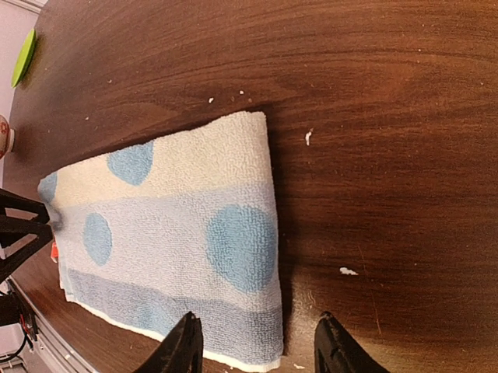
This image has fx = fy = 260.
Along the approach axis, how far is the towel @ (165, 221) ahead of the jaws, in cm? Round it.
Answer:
7 cm
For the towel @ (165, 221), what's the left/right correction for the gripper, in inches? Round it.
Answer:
left by 2 in
